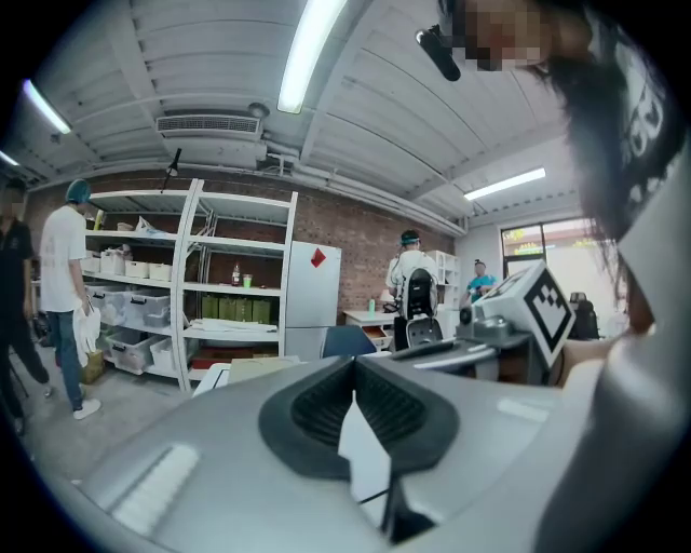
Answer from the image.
Operator: closest to cam between point <327, 151> and point <498, 270>?
Robot: point <327, 151>
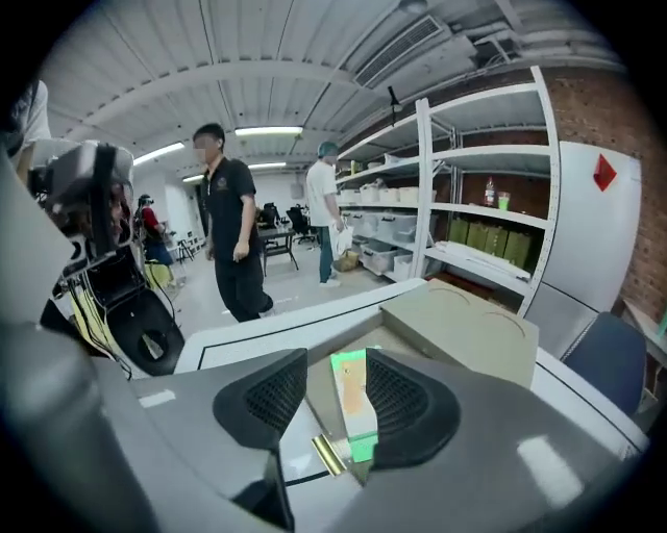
Operator: closest to cam between point <374, 145> and point <305, 153>?
Robot: point <374, 145>
